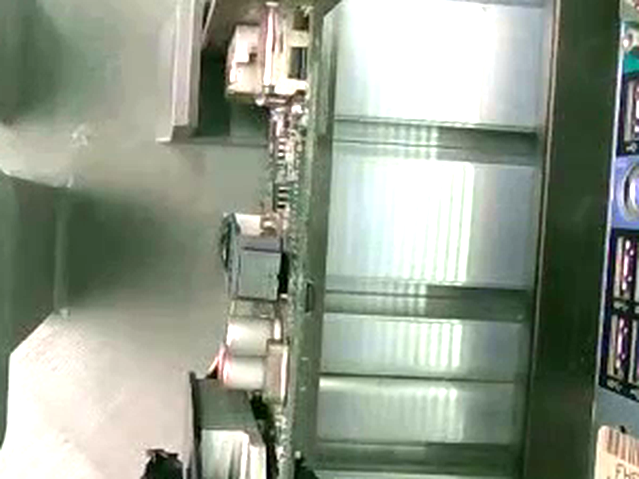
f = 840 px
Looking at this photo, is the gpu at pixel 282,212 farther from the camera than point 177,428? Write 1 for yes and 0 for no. 0
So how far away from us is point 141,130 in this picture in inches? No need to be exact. 8 in.
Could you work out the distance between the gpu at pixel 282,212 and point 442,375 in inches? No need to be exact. 4 in.
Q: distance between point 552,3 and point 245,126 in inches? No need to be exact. 3 in.
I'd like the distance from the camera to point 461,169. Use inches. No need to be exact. 9 in.
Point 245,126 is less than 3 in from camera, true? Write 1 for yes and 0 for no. 0
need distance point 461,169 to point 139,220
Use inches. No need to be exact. 3 in.
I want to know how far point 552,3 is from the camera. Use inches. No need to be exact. 8 in.
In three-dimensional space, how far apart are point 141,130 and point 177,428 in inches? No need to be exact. 3 in.
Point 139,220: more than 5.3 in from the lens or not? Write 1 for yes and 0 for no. 1
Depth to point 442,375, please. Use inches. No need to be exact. 9 in.
